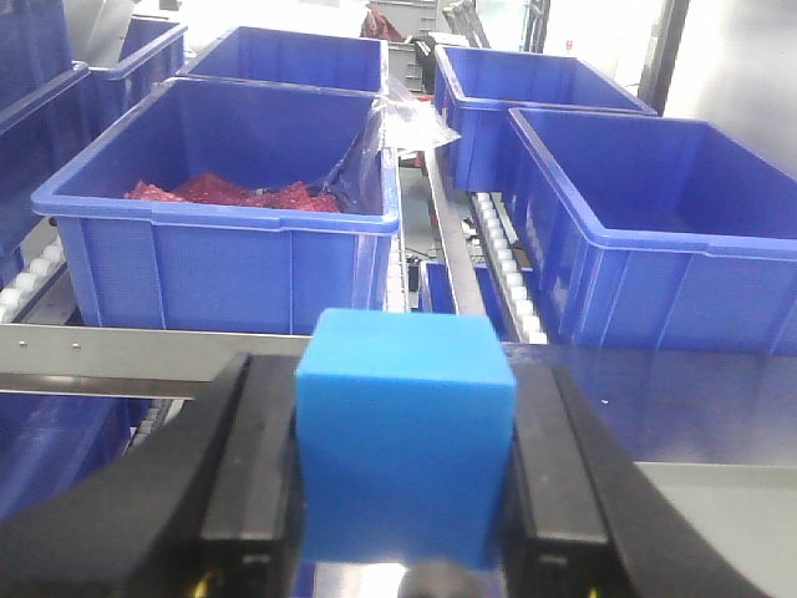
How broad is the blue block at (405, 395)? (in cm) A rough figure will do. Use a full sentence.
The physical width of the blue block at (405, 395) comes out to 3 cm.
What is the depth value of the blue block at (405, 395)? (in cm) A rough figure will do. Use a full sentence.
The estimated depth of the blue block at (405, 395) from the camera is 9 cm.
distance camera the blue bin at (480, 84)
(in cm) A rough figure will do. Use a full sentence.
From where the picture was taken, the blue bin at (480, 84) is about 140 cm away.
